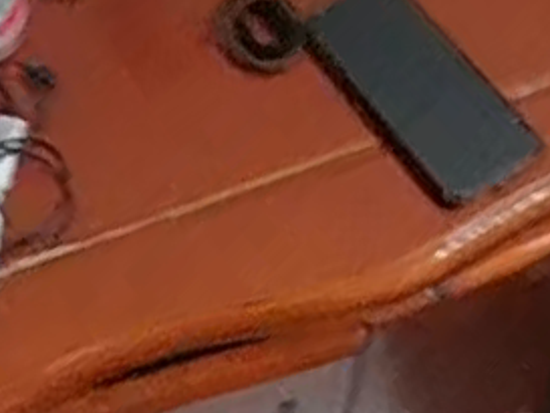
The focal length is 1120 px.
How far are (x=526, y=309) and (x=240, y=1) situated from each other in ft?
1.728

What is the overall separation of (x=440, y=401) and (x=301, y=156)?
567 mm

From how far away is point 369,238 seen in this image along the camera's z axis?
0.751 meters

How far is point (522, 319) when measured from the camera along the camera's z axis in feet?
3.828

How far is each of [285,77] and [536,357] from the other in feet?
1.796

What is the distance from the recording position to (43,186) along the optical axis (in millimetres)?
703

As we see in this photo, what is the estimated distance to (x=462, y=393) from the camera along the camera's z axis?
129.7 cm

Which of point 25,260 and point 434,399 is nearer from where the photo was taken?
point 25,260

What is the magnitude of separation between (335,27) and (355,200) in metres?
0.200

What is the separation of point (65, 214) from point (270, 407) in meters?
0.485

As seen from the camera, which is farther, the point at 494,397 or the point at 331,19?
the point at 494,397

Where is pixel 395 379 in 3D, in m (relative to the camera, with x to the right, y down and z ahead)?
(0.136, 0.196, 1.295)

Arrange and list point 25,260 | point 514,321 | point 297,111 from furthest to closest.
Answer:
point 514,321
point 297,111
point 25,260

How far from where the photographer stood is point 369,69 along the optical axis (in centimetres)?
88.4

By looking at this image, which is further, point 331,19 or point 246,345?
point 331,19

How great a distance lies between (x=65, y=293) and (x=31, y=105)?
0.138m

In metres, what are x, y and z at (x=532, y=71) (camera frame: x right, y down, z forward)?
(0.231, -0.122, 1.028)

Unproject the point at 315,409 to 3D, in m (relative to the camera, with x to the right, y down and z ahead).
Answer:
(0.040, 0.208, 1.160)

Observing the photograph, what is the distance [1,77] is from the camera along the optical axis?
75.4 cm

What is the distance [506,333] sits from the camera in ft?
3.919

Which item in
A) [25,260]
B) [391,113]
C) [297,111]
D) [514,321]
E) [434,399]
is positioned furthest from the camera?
[434,399]

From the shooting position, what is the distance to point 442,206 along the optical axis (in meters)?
0.716

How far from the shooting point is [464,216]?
2.343 ft
